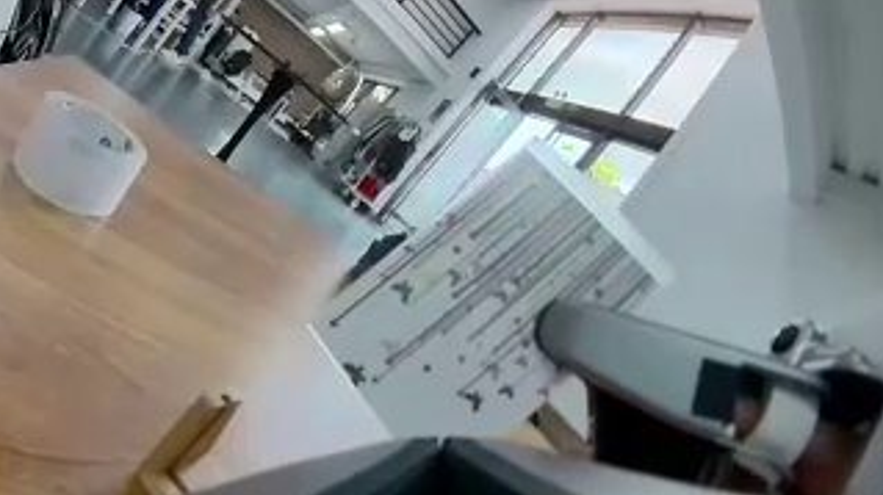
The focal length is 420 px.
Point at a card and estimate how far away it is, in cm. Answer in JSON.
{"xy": [488, 264], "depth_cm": 17.6}
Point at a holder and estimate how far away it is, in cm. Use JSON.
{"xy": [175, 446], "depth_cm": 16.8}
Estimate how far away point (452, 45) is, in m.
6.03
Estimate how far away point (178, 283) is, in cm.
33.8
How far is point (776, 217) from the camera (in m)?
2.27
